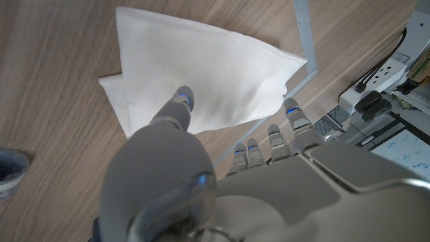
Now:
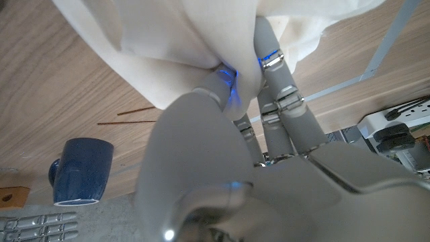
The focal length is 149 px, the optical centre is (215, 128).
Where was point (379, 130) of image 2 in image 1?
[356, 103]
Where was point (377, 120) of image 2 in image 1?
[350, 96]
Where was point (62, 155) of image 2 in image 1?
[93, 234]
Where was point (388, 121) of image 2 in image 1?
[360, 93]
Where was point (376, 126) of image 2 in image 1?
[352, 101]
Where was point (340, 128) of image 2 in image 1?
[326, 112]
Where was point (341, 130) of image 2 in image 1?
[328, 114]
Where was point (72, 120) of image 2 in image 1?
[94, 203]
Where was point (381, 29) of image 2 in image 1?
[296, 49]
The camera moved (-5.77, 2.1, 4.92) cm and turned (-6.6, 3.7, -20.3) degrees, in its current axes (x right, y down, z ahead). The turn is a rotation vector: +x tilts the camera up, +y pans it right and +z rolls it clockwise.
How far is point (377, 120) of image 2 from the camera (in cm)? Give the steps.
In image 1: (350, 96)
Lens distortion: small
Without the rotation = (350, 96) rotated by (6.6, -3.7, 20.3) degrees = (340, 126)
Parallax in x = 340 - 377 = -37 px
Pixels from centre = 340 - 215 = 125 px
Depth = (focal length · move right - pixels from centre · move ahead) / parallax = (149 · (-5.77) - 125 · 4.92) / (-37) = (-859.73 - 615) / (-37) = -1474.73 / (-37) = 39.9 cm
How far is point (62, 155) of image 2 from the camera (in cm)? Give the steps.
In image 1: (93, 234)
Lens distortion: small, but non-square pixels can throw off triangulation
Depth ≈ 28.1 cm
